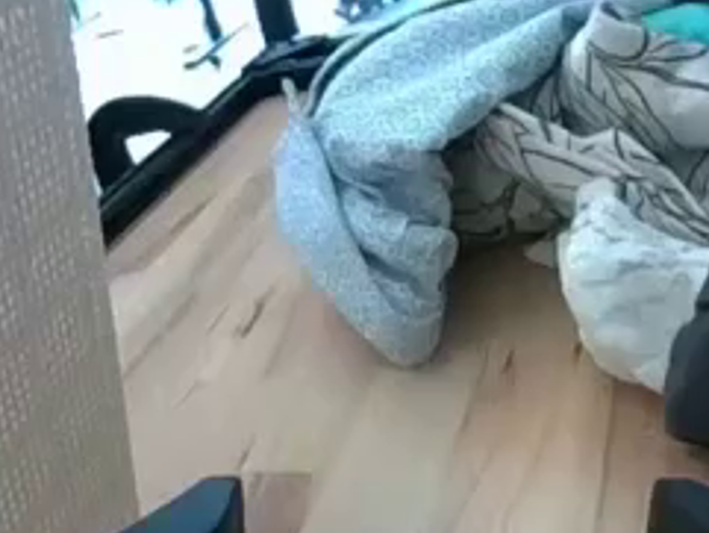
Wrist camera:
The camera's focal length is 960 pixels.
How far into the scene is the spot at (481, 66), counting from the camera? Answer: About 38.5 cm.
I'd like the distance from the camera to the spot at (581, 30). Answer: About 38.5 cm.
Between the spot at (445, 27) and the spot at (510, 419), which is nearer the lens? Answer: The spot at (510, 419).
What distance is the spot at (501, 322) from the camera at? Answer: About 38.5 cm.
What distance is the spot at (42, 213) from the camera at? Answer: About 22.8 cm.
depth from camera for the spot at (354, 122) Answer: About 38.3 cm.
